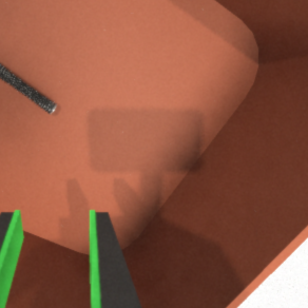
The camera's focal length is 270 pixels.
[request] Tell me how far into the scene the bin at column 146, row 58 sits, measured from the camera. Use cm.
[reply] approximately 16.1 cm
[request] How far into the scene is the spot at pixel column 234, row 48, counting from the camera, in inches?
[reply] approximately 6.9 in
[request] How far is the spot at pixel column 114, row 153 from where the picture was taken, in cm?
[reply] approximately 18.0 cm
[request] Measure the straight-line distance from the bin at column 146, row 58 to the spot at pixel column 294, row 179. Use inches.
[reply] approximately 3.7 in
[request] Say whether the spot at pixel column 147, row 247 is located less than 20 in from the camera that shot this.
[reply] yes
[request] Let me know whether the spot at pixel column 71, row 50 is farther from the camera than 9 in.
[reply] no
